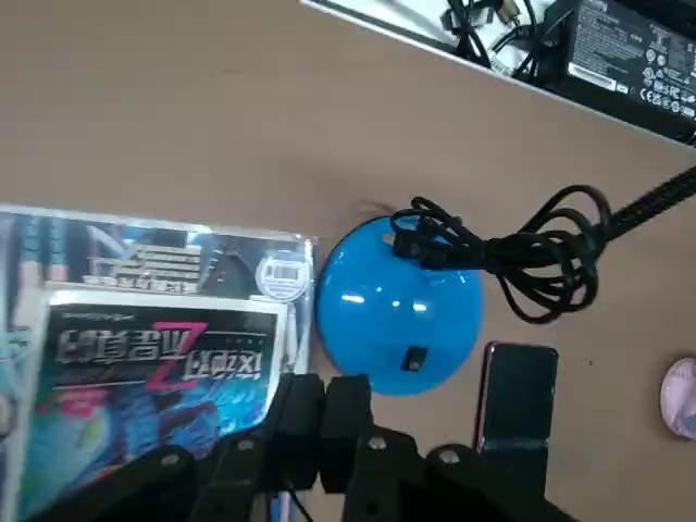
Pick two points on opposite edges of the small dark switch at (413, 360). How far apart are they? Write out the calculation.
Physical size ≈ 1.9 cm
Opposite edges: (409, 371), (419, 347)
Apparent size = √((419 − 409)² + (371 − 347)²) = 26 px
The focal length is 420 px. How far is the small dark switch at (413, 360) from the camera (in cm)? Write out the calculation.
Distance from the camera = focal length × physical size / apparent size = 420 × 1.9 / 26 = 30.7 cm
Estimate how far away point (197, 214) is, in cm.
28.0
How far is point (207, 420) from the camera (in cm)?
26.6
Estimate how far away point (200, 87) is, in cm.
28.1
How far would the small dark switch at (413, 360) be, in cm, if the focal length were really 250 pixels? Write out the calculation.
Distance from the camera = focal length × physical size / apparent size = 250 × 1.9 / 26 = 18.3 cm
